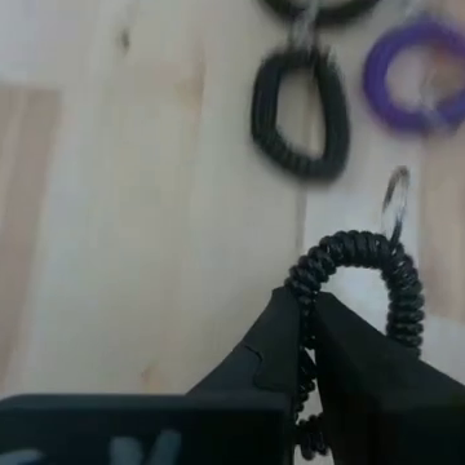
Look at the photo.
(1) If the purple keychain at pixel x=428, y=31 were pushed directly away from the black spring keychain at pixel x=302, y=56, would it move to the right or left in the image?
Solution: right
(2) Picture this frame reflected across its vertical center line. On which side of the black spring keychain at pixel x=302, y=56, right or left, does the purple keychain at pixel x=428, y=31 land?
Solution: left
